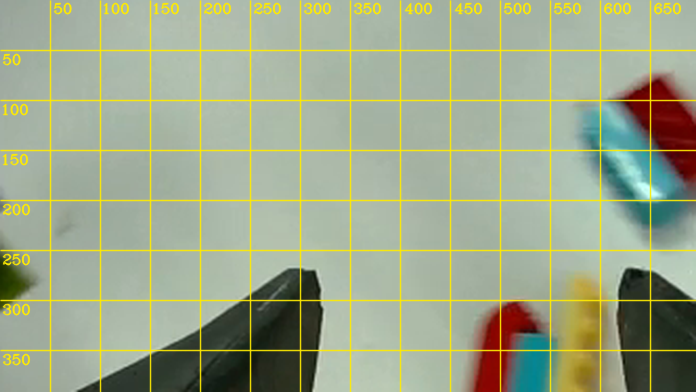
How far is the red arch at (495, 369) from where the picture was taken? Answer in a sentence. In camera coordinates, the red arch at (495, 369) has a depth of 38.3 cm.
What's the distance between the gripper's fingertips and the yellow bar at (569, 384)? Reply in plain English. Straight-line range from the fingertips to the yellow bar at (569, 384): 23.8 cm.
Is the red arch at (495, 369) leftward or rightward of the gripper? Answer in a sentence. To reach the red arch at (495, 369), the hand has to go right.
